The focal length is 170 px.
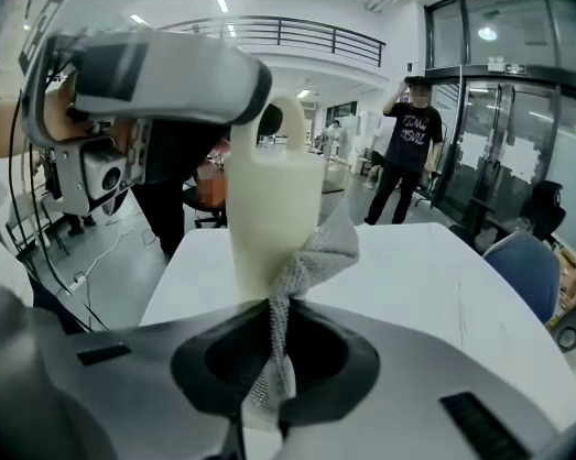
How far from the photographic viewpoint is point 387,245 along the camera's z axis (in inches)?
13.22

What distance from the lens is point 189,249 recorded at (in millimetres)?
281

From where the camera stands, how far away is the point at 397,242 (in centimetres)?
34.4

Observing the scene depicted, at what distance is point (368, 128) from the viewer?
11.693ft

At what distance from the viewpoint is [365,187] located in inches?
130.33

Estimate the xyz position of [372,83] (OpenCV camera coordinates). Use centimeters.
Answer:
(206.9, -345.6, 285.5)

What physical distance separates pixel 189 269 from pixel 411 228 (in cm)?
51.9

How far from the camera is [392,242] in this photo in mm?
345

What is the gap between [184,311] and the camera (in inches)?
7.17

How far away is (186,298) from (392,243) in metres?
0.41

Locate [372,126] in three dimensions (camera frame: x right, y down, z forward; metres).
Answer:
(2.205, -2.632, 3.530)

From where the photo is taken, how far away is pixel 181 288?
0.689 ft

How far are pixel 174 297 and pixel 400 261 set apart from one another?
39.7 cm

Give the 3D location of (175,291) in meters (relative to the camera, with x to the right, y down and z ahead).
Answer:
(-0.160, 0.090, 0.205)

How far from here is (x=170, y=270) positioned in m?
0.23
